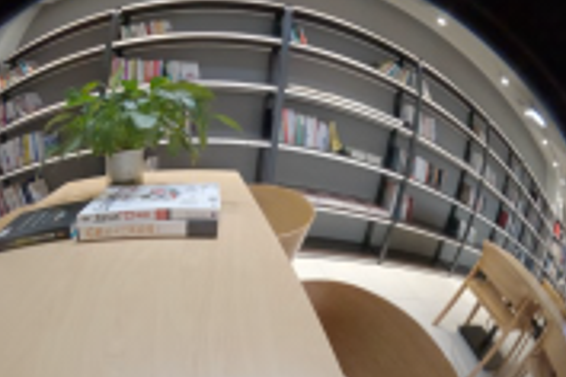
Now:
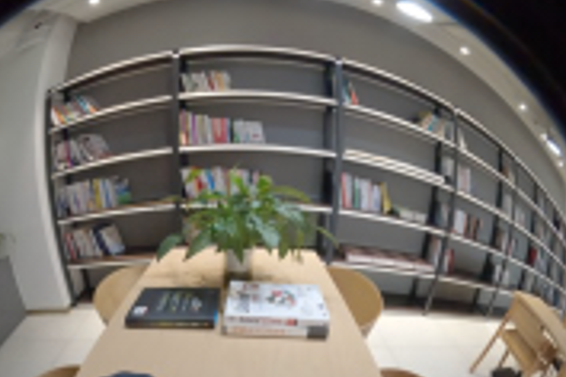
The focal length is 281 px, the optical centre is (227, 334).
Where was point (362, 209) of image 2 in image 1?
[307, 146]
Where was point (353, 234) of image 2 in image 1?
[297, 175]
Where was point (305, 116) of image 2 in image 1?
[249, 58]
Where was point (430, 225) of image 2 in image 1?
[385, 168]
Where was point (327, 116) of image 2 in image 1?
[273, 57]
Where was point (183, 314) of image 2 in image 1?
[41, 227]
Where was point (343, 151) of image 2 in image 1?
[286, 86]
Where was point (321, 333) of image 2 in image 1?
[210, 231]
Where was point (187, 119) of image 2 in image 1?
[119, 65]
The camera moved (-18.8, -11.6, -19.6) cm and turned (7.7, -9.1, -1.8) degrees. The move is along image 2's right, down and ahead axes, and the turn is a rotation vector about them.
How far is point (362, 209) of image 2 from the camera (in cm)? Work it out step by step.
In image 1: (307, 146)
Lens distortion: too large to triangulate
Estimated depth ~ 183.4 cm
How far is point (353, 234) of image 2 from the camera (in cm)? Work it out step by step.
In image 1: (297, 175)
Lens distortion: too large to triangulate
Estimated depth ~ 216.0 cm
